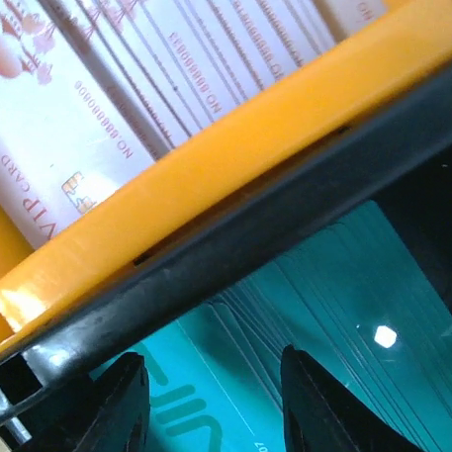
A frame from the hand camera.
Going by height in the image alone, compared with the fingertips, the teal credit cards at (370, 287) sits higher.
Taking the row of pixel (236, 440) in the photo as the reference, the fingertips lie above it.
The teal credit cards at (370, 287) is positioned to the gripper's right.
